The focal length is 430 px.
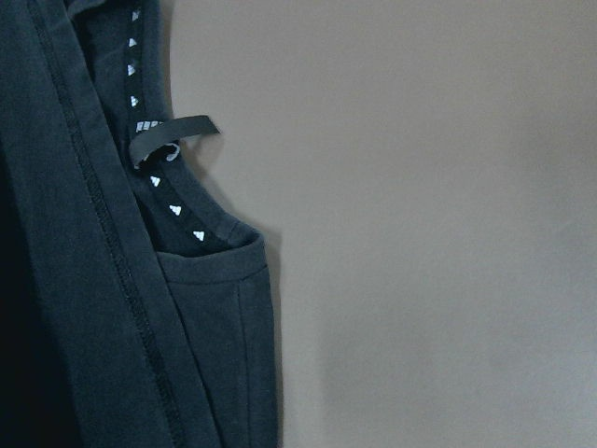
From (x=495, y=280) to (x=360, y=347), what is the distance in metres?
0.08

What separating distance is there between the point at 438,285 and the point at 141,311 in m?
0.15

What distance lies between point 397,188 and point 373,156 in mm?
24

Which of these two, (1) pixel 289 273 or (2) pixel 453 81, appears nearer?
(1) pixel 289 273

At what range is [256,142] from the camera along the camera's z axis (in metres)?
0.26

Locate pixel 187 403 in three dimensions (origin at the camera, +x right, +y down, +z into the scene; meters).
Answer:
(-0.054, 0.087, 0.207)

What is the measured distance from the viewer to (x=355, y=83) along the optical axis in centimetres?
26.6

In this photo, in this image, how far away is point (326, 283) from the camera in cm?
23.3

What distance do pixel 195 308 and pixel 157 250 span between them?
3.8 centimetres

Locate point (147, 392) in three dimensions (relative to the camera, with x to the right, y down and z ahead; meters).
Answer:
(-0.072, 0.081, 0.205)

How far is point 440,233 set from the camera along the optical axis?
0.24 metres

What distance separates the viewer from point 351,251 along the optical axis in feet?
0.78

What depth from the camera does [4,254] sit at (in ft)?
0.74

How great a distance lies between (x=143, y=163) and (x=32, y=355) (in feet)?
0.37

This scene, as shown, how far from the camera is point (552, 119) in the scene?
0.25 meters

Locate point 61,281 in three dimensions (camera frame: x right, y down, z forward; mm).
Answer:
(-124, 31, 224)

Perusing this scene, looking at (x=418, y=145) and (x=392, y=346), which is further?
(x=418, y=145)

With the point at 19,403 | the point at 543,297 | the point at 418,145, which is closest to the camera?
the point at 19,403

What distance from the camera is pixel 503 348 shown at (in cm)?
22.1

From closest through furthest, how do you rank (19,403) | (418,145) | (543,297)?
1. (19,403)
2. (543,297)
3. (418,145)

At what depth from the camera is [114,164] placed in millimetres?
238

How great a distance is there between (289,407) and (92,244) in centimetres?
13.2

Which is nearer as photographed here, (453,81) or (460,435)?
(460,435)
